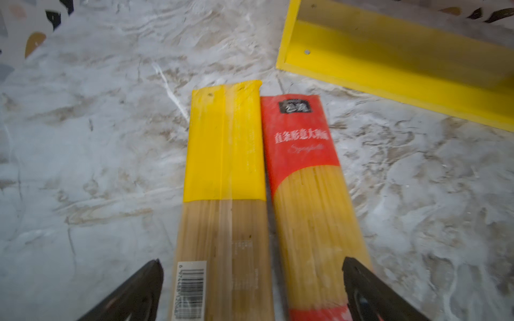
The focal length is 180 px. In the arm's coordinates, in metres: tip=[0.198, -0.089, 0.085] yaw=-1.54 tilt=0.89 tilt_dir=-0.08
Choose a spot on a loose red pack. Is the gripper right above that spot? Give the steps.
Loose red pack: at (306, 194)
Where the gripper would land: (242, 267)
Gap right in the image: about 0.061 m
Gap up in the image: about 0.057 m
Image right, in the arm's axes = (cos(yaw), sin(yaw)) = (cos(-1.54), sin(-1.54)) = (0.031, -1.000)
Image up, in the arm's axes = (-sin(yaw), cos(yaw)) = (1.000, 0.031)
Move = gap right * image right + gap up * image up = 0.061 * (0.031, -1.000) + 0.057 * (1.000, 0.031) = (0.059, -0.059) m
Goal = tip + move = (0.198, -0.089) + (0.059, -0.059) = (0.257, -0.148) m
Length of the move = sqrt(0.059^2 + (-0.059)^2) = 0.083 m
Lined up (within 0.02 m)? 0.083 >= 0.02, so no
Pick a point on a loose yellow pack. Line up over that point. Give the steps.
Loose yellow pack: at (222, 144)
Where the gripper would land: (242, 267)
Gap right in the image: about -0.022 m
Gap up in the image: about 0.106 m
Image right, in the arm's axes = (cos(yaw), sin(yaw)) = (cos(-1.54), sin(-1.54)) = (0.031, -1.000)
Image up, in the arm's axes = (-sin(yaw), cos(yaw)) = (1.000, 0.031)
Move = gap right * image right + gap up * image up = -0.022 * (0.031, -1.000) + 0.106 * (1.000, 0.031) = (0.105, 0.025) m
Goal = tip + move = (0.198, -0.089) + (0.105, 0.025) = (0.303, -0.064) m
Length of the move = sqrt(0.105^2 + 0.025^2) = 0.108 m
Lined up before the move (within 0.02 m)? 0.108 >= 0.02, so no
